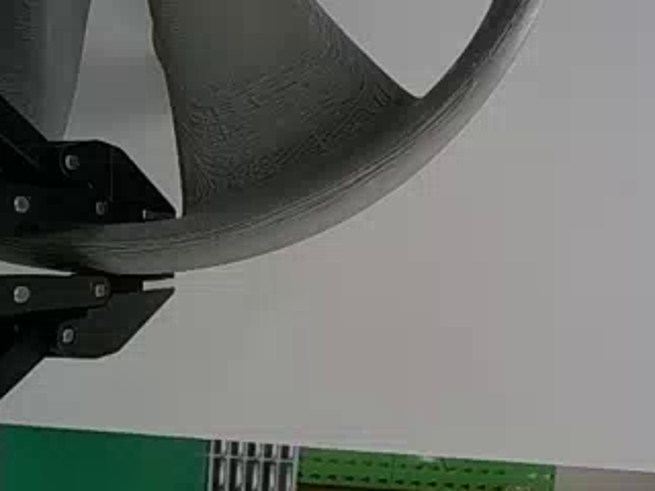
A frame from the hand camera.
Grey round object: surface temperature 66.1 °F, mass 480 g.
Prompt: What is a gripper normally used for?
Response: It is used for grasping and holding objects so they can be moved.

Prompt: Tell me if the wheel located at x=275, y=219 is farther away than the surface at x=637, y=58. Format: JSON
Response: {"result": false}

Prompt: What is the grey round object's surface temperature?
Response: Its surface temperature is 66.1 °F.

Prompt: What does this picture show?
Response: A black gripper holds the rim of a grey, spoked, wheel-like object over a plain pale surface, with green items along the bottom edge.

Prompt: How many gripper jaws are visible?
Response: Two.

